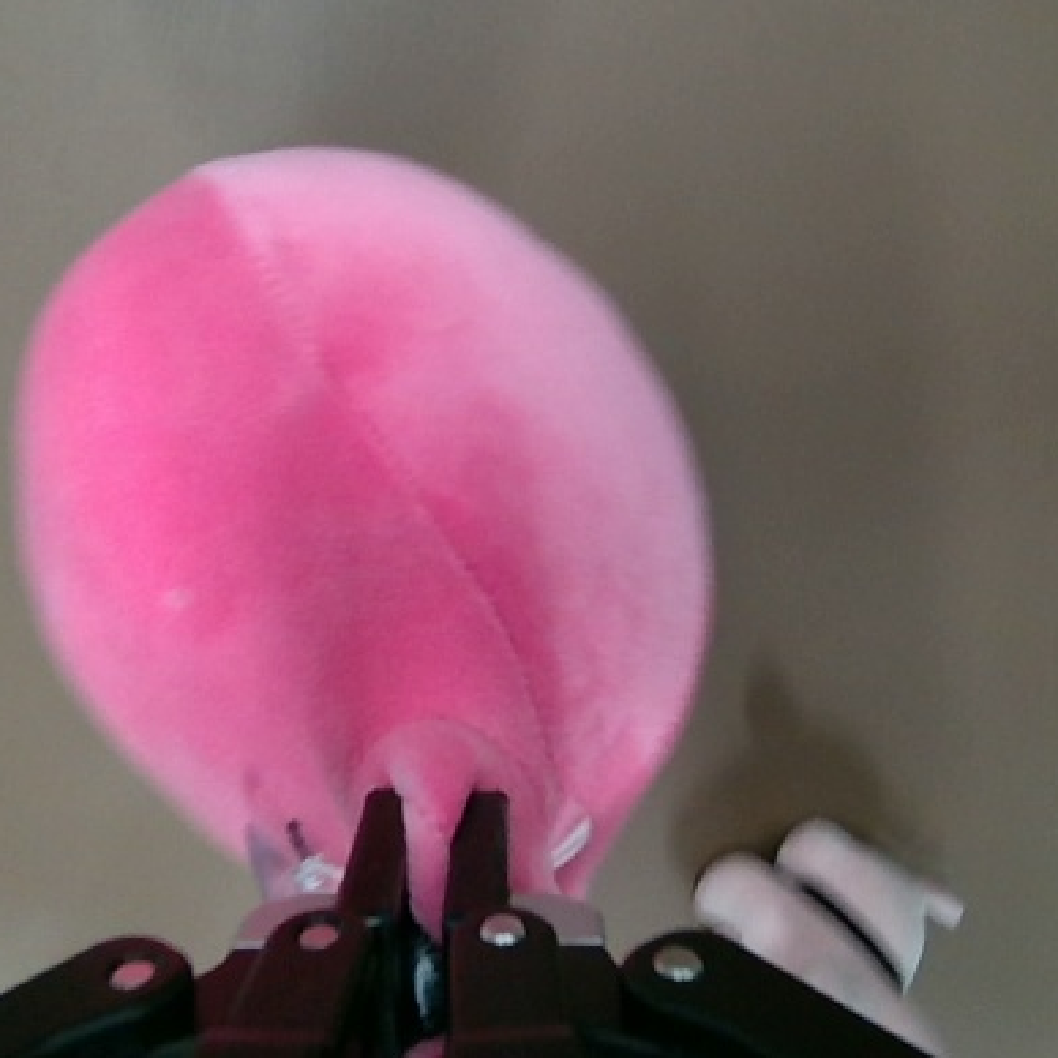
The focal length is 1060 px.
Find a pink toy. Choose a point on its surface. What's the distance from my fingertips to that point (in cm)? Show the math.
Where the fingertips would meet: pixel (436, 846), depth ≈ 16.4 cm
Pink toy: pixel (364, 519), depth ≈ 20.2 cm
Forward = object depth - fingertip depth = 20.2 - 16.4 = 3.8 cm
Right of the fingertips ≈ -1.6 cm
Down from the fingertips ≈ -4.9 cm
Straight-line distance = √(forward² + right² + down²) = √(3.8² + (-1.6)² + (-4.9)²) = 6.4 cm
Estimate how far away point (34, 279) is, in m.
0.441
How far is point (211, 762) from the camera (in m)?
0.188
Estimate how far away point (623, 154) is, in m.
0.451
